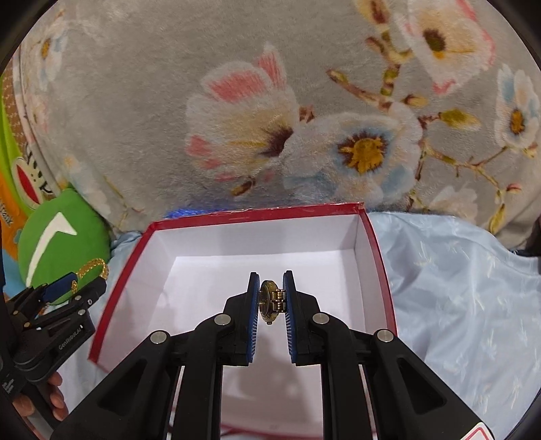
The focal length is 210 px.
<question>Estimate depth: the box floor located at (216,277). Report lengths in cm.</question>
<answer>~31.7 centimetres</answer>
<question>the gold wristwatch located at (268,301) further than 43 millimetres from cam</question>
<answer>yep</answer>
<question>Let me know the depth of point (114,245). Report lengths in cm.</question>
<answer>~46.3 centimetres</answer>
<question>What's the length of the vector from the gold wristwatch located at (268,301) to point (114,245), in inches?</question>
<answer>~22.2 inches</answer>
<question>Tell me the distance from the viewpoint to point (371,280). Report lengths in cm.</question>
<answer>~20.6 centimetres</answer>
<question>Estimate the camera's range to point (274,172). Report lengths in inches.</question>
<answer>~12.2 inches</answer>
